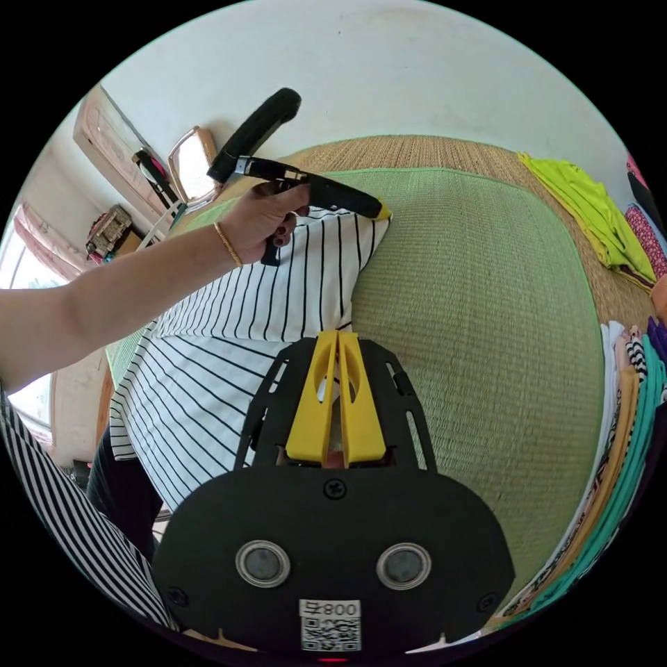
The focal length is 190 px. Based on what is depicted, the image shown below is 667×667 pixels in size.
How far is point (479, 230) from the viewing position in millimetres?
198

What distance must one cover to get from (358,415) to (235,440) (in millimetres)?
193

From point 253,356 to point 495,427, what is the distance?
10.54 inches

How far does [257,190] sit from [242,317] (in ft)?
0.55

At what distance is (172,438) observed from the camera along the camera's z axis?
22.1cm

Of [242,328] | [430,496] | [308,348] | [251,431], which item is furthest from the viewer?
[242,328]

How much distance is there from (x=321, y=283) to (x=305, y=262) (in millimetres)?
54

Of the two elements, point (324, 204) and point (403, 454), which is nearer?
point (403, 454)

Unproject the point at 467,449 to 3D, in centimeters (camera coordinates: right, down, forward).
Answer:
(11.5, 9.3, 12.6)

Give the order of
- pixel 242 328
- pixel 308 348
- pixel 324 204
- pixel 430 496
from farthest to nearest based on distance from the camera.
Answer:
pixel 242 328 → pixel 324 204 → pixel 308 348 → pixel 430 496

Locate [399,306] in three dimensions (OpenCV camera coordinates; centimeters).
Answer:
(7.1, -3.4, 19.6)

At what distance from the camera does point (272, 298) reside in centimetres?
25.5

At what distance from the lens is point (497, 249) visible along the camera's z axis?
0.591 ft

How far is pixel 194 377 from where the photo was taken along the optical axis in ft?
0.83

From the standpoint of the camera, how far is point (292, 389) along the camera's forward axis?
3.18 inches

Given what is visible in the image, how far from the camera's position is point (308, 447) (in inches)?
2.38

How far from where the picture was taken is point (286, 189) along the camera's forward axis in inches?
7.18

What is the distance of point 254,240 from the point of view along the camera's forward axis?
0.631 ft

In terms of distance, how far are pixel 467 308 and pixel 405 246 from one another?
0.368 ft

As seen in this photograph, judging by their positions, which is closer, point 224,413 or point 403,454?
point 403,454

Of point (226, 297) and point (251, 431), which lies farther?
point (226, 297)

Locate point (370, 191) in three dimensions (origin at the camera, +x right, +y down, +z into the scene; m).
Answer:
(0.072, -0.272, 0.297)

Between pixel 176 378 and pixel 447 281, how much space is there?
1.397 feet
